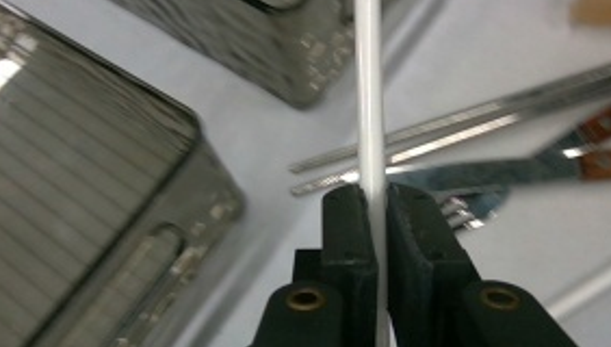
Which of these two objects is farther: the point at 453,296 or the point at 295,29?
the point at 295,29

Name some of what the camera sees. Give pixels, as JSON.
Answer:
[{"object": "stick", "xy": [367, 61]}]

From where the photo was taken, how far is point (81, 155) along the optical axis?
250 mm

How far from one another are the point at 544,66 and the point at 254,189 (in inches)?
6.35

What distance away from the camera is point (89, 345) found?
17.2 cm

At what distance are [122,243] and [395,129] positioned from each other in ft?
0.46

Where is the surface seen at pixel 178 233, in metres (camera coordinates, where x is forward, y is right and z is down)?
(0.182, -0.048, 0.023)

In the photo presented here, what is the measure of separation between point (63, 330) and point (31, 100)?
0.16 meters

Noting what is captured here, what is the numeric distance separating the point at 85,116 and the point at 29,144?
3.2 centimetres

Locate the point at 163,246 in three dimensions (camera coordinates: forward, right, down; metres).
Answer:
(0.178, -0.052, 0.027)

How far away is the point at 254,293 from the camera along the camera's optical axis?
0.704ft

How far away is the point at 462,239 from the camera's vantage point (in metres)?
0.21

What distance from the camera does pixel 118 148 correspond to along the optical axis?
249 mm

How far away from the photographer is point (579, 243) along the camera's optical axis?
0.20 metres

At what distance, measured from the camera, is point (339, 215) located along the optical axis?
87mm

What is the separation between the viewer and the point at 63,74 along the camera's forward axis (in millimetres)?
268

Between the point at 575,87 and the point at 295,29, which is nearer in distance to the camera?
the point at 295,29
